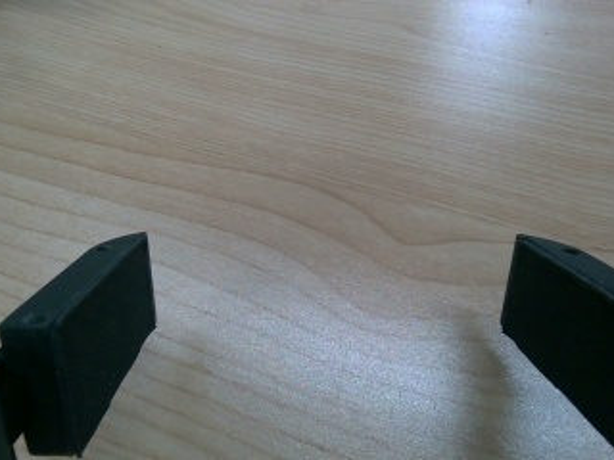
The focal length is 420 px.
How far away from the viewer does the spot at pixel (164,359) sit? Roughly is fine.
It's roughly 0.11 meters from the lens.
Tell me the distance from the camera to the spot at pixel (317,388). Roughly is fine.
Somewhere near 0.11 meters.
How far would I have to move to get from the spot at pixel (317,388) to the spot at pixel (459,386) in a straight line? Roughly is fine.
It's about 0.04 meters.
If you measured straight from the spot at pixel (175,353) to the spot at pixel (96,135) with a ruler, what would you get? Roughly is fine.
Roughly 0.09 meters.
the depth at the spot at pixel (317,33)? Roughly is fine.
Depth: 0.19 meters.
What's the distance to the spot at pixel (601,321) from the camera position? Roughly is fine.
I'd estimate 0.07 meters.
Can you tell how far the spot at pixel (175,353) is from the camera? Roughly is fine.
Approximately 0.11 meters.
